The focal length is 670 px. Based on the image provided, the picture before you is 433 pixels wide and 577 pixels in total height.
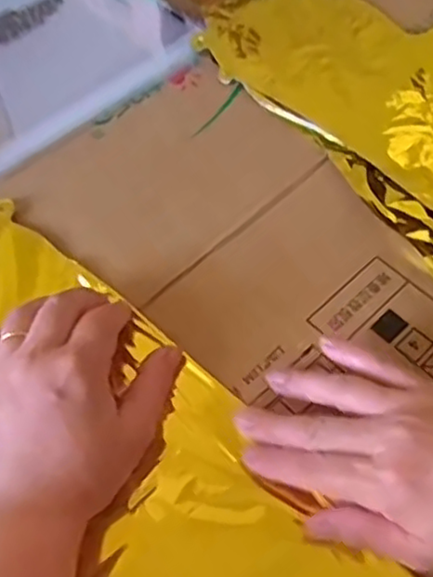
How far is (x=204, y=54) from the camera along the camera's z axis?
519 mm

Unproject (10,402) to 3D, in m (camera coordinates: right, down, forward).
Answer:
(-0.096, 0.054, 0.325)

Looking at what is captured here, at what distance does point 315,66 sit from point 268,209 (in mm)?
129

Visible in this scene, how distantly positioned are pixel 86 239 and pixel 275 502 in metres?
0.205

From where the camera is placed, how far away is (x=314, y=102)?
0.478 metres

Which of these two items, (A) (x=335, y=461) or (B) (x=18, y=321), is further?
(B) (x=18, y=321)

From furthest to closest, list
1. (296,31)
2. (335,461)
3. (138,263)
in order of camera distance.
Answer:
(296,31)
(138,263)
(335,461)

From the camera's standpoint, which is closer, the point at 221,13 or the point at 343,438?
the point at 343,438

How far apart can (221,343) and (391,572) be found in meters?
0.156

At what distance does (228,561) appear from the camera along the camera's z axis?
1.053 feet

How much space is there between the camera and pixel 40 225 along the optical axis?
0.439 m

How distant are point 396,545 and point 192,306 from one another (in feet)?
0.594

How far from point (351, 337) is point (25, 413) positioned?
0.183 metres

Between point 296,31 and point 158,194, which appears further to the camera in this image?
point 296,31

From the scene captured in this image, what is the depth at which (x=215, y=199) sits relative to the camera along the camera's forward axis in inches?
17.74

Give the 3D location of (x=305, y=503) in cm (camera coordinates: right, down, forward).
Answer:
(4.5, 10.9, 33.2)

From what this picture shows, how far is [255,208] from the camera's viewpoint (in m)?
0.443

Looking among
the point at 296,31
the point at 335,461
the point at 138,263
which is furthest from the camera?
the point at 296,31

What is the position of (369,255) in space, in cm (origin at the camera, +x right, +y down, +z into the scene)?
(9.4, -2.0, 40.6)

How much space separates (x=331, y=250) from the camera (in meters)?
0.413

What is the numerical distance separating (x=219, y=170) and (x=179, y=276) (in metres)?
0.088

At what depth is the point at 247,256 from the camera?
0.422m

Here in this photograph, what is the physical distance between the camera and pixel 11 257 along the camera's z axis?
16.86 inches
